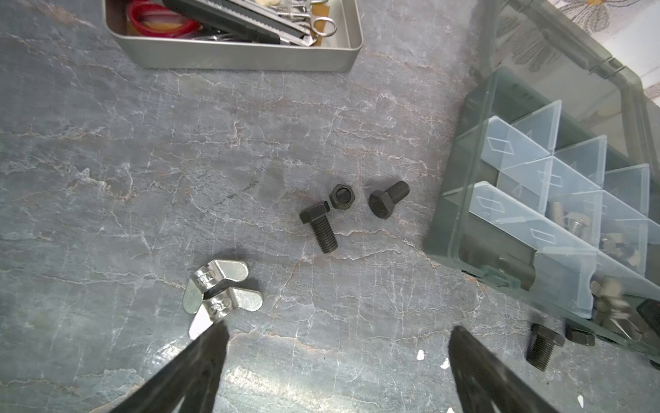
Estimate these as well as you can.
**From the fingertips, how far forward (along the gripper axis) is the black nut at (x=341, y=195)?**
approximately 5.2 in

